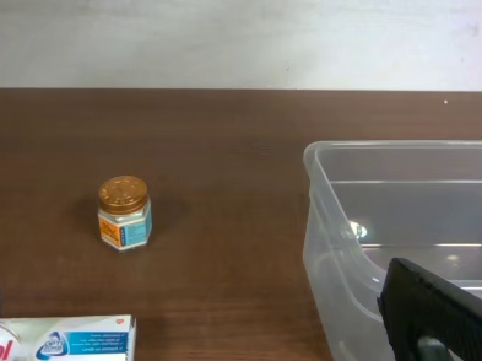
To be in line with the gold lid at (124, 211), the fingertips should slide 0.056 meters left.
The axial distance from the jaws to the gold lid at (124, 211) is 0.190 meters.
